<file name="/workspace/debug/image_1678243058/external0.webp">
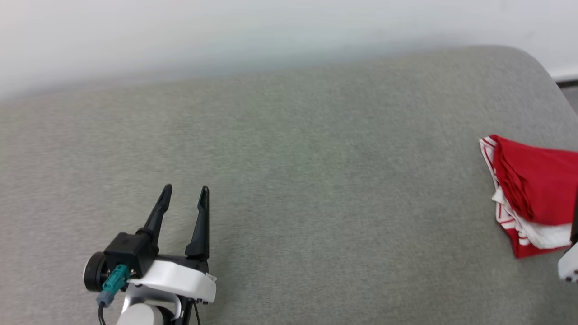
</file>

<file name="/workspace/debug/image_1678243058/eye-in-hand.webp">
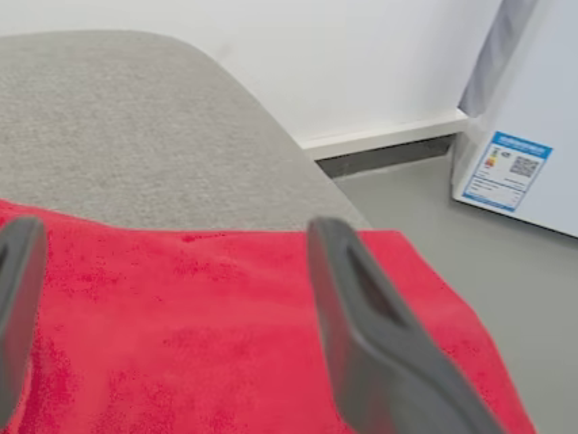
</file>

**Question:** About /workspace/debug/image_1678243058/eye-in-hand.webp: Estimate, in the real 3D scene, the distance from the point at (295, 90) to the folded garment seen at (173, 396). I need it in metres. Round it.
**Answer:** 0.63

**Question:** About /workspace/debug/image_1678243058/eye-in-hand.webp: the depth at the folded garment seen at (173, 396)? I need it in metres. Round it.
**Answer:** 0.20

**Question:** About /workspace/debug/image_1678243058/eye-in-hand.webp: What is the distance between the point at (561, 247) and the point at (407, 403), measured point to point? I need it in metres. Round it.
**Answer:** 0.97

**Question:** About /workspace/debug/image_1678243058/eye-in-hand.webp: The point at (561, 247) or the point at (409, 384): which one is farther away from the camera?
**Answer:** point at (561, 247)

